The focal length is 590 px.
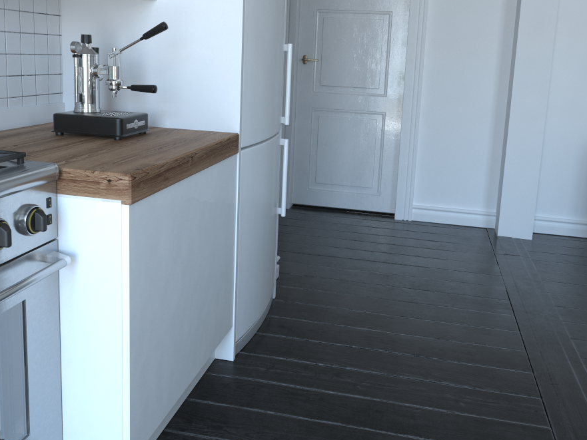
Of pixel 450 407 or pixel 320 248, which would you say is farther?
pixel 320 248

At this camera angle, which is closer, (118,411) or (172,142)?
(118,411)

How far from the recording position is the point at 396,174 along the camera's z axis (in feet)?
14.1

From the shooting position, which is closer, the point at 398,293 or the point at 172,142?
the point at 172,142

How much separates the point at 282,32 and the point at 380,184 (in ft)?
6.79

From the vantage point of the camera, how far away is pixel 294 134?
4.39 m

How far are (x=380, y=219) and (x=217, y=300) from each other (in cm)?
242

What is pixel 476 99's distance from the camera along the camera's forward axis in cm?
398

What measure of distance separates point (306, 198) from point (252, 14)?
254 centimetres

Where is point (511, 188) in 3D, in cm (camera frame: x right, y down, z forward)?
(146, -21, 390)

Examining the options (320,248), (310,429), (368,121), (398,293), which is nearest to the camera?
(310,429)

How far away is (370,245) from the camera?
370 centimetres

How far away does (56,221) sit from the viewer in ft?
4.62

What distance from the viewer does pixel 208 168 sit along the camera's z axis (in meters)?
1.84

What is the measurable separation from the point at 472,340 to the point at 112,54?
184 cm

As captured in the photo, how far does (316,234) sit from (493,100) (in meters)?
1.53

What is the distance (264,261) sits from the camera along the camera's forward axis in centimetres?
252

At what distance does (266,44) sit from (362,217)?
2311 millimetres

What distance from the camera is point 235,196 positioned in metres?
2.13

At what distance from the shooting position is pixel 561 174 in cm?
399

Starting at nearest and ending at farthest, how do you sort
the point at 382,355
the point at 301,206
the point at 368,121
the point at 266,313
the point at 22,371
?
the point at 22,371 < the point at 382,355 < the point at 266,313 < the point at 368,121 < the point at 301,206

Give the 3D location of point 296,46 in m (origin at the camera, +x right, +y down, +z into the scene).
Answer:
(0.02, -1.26, 4.15)

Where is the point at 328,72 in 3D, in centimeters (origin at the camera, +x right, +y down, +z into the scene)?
(25, -108, 422)
